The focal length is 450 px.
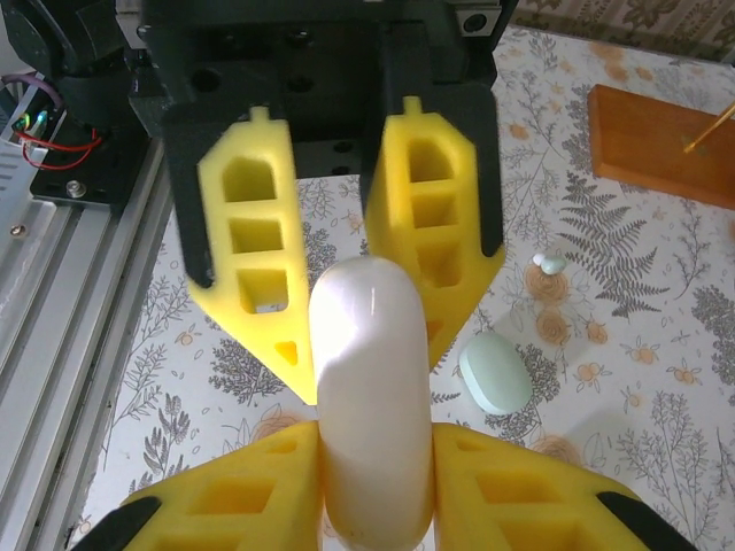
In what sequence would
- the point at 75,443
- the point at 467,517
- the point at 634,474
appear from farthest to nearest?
the point at 634,474 > the point at 75,443 > the point at 467,517

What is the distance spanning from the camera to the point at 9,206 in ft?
1.135

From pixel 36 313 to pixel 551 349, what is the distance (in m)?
0.386

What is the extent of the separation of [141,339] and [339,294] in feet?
0.934

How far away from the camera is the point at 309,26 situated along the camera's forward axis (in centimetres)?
9.7

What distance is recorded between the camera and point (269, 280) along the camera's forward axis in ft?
0.323

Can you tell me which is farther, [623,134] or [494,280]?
[623,134]

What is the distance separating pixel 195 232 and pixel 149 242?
0.963ft

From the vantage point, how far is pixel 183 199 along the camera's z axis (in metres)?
0.092

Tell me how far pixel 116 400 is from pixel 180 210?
0.260 metres

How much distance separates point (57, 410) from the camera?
0.941ft

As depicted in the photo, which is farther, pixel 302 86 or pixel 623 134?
pixel 623 134

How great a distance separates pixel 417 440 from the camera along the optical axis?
0.079 metres

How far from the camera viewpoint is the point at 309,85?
0.362ft

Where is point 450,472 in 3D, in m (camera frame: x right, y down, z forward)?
(0.013, 0.031, 0.071)

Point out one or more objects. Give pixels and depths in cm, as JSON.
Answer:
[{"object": "tiny earbud", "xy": [550, 264], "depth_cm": 38.3}, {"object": "mint case", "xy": [496, 372], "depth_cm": 31.7}, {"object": "white case", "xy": [370, 402], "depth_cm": 7.8}]

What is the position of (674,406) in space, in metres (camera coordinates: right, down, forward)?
(0.242, 0.105, 0.353)

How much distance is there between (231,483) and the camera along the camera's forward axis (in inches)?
2.81
